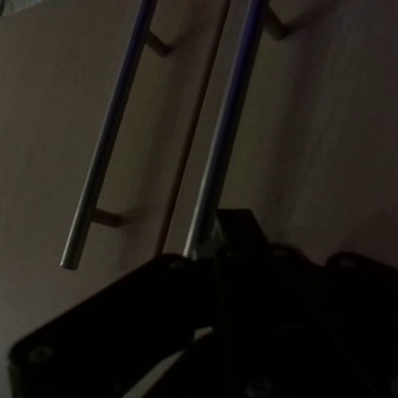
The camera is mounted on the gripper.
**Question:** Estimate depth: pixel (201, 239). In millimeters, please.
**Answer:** 195

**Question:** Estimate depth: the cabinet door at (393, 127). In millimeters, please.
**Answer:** 187

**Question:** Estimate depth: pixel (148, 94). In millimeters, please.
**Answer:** 291

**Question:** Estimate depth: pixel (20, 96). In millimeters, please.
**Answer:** 408

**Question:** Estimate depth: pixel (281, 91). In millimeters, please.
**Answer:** 226

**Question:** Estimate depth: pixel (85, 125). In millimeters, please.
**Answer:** 326

